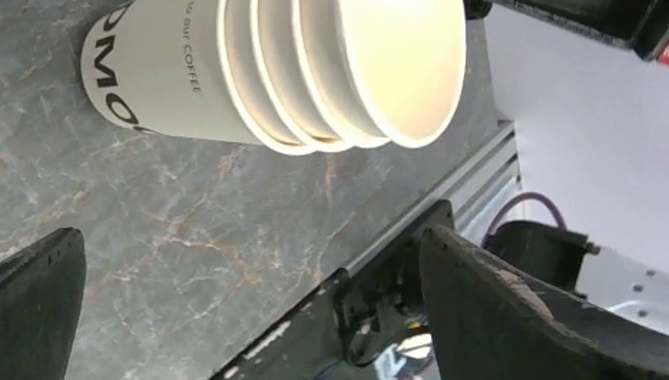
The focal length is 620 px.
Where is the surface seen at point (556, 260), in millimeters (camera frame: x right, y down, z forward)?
(159, 51, 475)

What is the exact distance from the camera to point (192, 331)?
1.204 feet

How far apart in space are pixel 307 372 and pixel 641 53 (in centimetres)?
32.0

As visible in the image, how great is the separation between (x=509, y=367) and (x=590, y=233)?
2.487 ft

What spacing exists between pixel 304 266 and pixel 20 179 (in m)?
0.23

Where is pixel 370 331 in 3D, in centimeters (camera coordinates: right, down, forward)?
(2.7, 11.4, 51.1)

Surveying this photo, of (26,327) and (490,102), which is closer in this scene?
(26,327)

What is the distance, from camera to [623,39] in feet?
0.78

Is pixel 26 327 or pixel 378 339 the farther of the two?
pixel 378 339

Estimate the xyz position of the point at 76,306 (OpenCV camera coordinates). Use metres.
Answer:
(-0.060, 0.027, 0.138)

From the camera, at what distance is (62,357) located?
0.13 m

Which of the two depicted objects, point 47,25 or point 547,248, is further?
point 547,248

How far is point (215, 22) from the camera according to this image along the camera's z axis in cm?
21.0

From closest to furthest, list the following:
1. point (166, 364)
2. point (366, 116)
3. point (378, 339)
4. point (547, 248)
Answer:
point (366, 116), point (166, 364), point (547, 248), point (378, 339)

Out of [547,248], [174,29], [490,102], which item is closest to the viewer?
[174,29]

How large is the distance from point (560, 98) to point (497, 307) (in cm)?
69.4

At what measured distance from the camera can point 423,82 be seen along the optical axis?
0.24 metres

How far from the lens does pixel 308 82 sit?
0.20 m

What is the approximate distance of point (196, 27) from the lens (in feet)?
0.72

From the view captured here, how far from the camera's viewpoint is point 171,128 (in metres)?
0.26

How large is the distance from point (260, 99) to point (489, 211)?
56.5 centimetres

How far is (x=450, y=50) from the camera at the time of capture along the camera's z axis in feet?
0.81

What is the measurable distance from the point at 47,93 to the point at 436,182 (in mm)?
418
